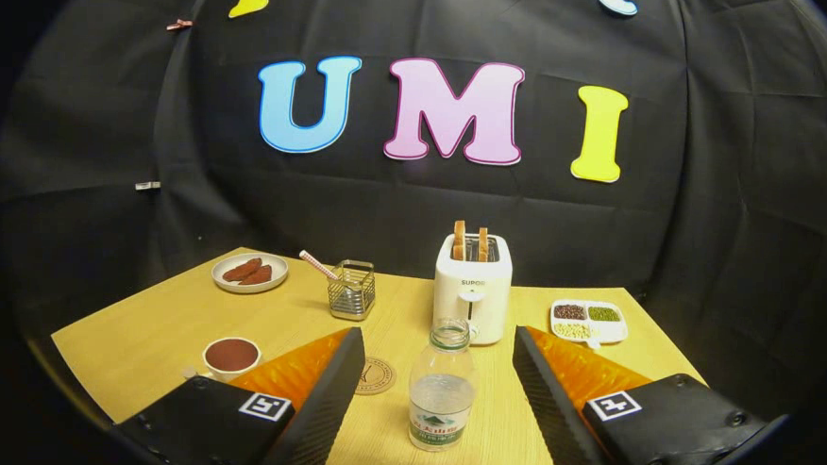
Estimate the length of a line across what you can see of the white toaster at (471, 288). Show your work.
Real size ≈ 11.5 cm
Opposite edges: (434, 283), (509, 293)
Apparent size = √((509 − 434)² + (293 − 283)²) = 76 px
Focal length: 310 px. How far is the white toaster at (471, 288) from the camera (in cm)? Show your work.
Distance from the camera = focal length × real size ÷ apparent size = 310 × 11.5 ÷ 76 = 46.9 cm
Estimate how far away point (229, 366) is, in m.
0.273
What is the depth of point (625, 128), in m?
0.731
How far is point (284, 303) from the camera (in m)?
0.553
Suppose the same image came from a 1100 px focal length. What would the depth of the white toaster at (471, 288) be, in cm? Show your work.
Distance from the camera = focal length × real size ÷ apparent size = 1100 × 11.5 ÷ 76 = 166.4 cm
